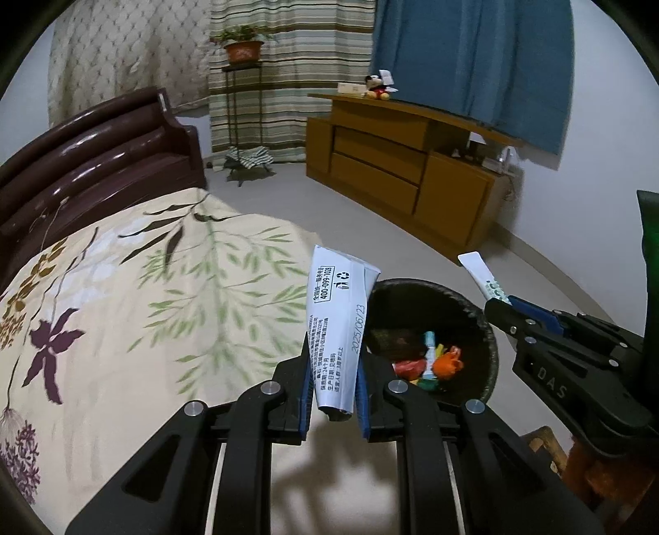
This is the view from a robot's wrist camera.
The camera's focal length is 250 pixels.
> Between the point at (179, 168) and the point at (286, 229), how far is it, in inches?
64.5 in
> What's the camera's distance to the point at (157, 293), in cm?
Roughly 20.3 cm.
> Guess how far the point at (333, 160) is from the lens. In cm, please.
155.5 cm.
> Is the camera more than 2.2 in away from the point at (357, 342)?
yep
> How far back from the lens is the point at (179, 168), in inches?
Depth: 54.6 in.
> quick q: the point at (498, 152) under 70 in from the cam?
yep
